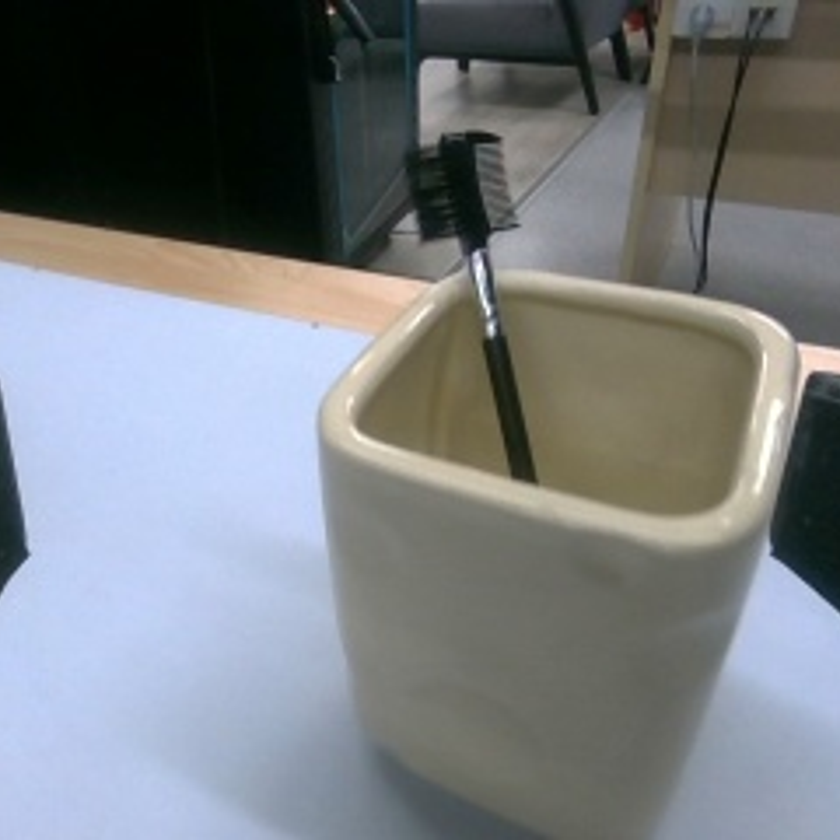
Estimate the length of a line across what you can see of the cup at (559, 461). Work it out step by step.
Actual span ~ 12.9 cm
Edges: (417, 771), (639, 288)
Span in pixels = sqrt((639 - 417)**2 + (771 - 288)**2) = 532 px
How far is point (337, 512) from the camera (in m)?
0.149
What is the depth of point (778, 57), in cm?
120.4
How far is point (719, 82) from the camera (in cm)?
126.0
